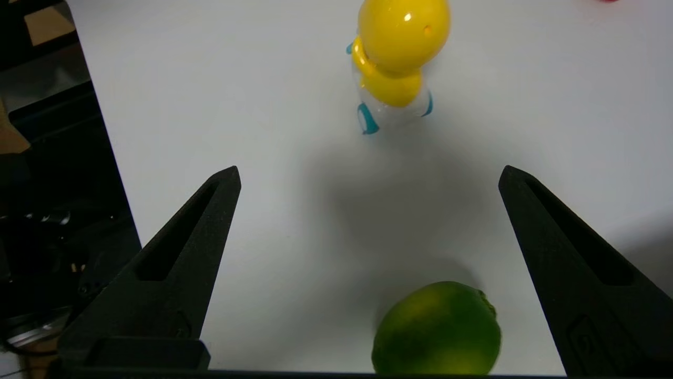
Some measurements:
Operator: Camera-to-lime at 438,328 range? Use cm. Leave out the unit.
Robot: 20.5
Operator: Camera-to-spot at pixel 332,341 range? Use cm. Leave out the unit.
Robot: 25.7
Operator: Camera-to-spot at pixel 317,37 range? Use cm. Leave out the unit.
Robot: 31.4
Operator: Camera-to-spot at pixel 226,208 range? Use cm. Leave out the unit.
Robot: 11.5
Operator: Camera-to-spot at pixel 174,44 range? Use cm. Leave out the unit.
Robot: 30.3
